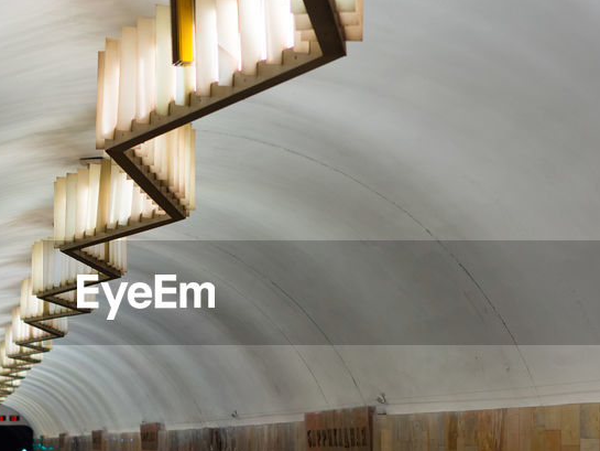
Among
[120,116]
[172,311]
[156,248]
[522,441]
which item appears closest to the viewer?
[120,116]

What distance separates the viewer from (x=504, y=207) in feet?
26.6

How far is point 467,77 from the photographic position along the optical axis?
23.4 feet

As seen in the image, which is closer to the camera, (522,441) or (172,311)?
(522,441)

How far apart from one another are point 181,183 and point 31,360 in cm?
1440

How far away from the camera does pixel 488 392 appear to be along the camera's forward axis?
975 centimetres

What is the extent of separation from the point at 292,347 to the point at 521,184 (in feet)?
22.0

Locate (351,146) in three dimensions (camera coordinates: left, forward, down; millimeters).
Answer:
(-373, 9079, -572)

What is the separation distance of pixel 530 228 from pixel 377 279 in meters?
2.85

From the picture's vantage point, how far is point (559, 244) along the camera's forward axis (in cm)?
782

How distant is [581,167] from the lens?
7063 millimetres

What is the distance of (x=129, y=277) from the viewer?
1789cm

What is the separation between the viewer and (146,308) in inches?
750

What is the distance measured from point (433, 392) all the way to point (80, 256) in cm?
326

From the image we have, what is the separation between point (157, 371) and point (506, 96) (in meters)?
16.0

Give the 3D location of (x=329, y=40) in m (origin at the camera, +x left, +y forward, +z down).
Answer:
(-0.12, 5.07, -0.74)

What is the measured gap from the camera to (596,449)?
26.4 feet

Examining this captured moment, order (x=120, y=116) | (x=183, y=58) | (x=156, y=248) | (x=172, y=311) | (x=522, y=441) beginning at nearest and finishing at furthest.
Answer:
(x=183, y=58) → (x=120, y=116) → (x=522, y=441) → (x=156, y=248) → (x=172, y=311)

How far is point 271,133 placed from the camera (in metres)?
9.64

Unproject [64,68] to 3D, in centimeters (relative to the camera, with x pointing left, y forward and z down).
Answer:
(157, 829, -104)

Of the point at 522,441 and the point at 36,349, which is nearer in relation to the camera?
the point at 522,441

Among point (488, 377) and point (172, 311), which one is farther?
point (172, 311)

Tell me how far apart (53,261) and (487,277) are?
5551 mm
